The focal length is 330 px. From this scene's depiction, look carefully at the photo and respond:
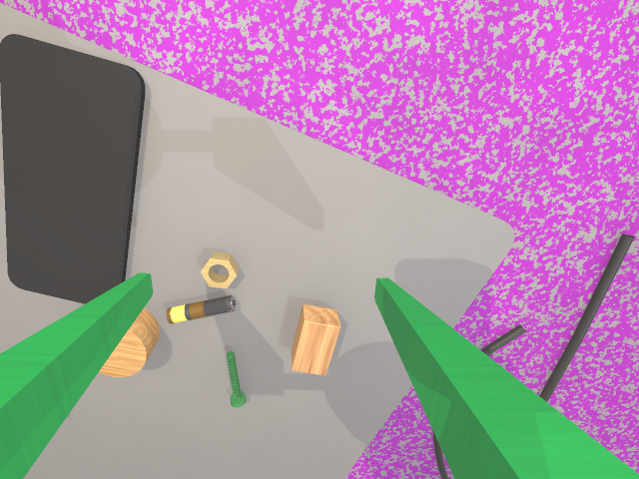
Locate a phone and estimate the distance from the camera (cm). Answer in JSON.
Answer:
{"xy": [68, 167], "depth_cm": 16.3}

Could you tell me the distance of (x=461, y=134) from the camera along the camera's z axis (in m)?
0.191

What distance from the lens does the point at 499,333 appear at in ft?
0.796

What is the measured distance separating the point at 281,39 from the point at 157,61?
0.065 meters

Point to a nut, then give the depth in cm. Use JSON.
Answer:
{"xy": [216, 277], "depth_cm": 19.9}

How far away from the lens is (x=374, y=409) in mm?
256

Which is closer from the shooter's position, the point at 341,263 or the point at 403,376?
the point at 341,263

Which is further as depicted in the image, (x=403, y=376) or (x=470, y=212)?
(x=403, y=376)

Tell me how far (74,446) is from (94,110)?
0.884ft

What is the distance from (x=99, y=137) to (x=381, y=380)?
0.241m

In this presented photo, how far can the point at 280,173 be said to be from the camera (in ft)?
0.607

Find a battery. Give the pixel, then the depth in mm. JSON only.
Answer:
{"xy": [201, 309], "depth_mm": 201}

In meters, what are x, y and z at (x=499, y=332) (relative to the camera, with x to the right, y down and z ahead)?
(0.120, 0.064, 0.242)

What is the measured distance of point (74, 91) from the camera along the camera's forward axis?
0.496ft

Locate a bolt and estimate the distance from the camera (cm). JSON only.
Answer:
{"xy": [237, 393], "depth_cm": 22.9}

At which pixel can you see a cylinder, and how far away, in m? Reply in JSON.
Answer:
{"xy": [133, 347], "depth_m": 0.190}

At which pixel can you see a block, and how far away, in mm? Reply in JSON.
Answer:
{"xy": [315, 339], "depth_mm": 204}

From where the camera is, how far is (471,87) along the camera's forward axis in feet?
0.599

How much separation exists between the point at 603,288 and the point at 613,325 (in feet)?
0.124

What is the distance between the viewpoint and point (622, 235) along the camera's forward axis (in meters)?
0.221

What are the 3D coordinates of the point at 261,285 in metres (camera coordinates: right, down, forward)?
(-0.039, 0.030, 0.210)

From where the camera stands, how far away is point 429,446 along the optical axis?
278mm
